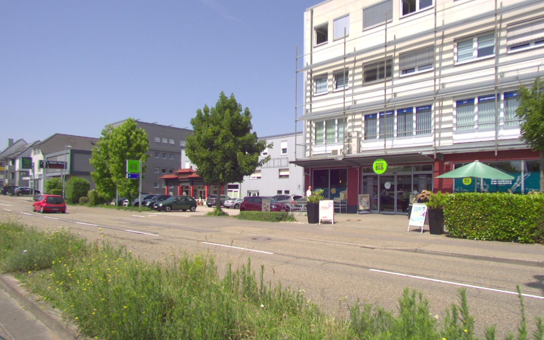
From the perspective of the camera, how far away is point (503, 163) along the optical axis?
19.6 meters

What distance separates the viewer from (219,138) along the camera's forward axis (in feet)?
73.3

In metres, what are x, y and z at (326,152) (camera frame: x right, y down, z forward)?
(3.71, -1.15, 23.57)

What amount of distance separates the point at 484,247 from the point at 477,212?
177cm

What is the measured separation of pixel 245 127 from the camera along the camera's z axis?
21.6 meters

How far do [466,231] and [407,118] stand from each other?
9961 mm

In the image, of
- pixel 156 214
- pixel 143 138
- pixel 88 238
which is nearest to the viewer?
pixel 88 238

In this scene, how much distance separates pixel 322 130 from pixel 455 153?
29.9 feet

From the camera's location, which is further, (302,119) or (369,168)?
(302,119)

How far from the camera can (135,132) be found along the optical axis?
31223 millimetres

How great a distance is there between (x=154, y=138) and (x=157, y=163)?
4.64m

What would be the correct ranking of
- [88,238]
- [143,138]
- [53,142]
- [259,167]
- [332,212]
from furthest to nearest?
[53,142], [143,138], [259,167], [332,212], [88,238]

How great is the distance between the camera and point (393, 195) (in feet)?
76.9

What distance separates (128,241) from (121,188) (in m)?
20.6

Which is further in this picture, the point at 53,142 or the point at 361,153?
the point at 53,142

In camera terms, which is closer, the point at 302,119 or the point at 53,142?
the point at 302,119

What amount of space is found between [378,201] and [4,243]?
17.7 m

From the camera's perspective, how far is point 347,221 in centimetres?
1797

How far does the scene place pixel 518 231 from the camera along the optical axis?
415 inches

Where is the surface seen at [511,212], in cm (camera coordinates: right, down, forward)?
(760, 131, 1063)

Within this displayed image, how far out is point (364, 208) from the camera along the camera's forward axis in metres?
20.7

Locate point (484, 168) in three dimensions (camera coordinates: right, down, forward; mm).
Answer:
(9159, -62, 14565)

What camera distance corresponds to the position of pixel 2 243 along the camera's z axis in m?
8.01
